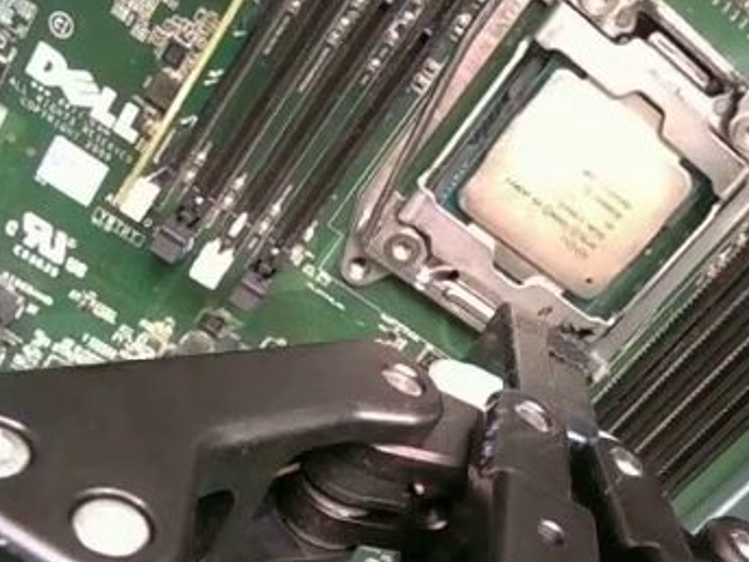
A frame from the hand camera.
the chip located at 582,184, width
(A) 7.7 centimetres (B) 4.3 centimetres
B

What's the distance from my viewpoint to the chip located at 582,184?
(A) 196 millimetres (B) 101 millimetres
A

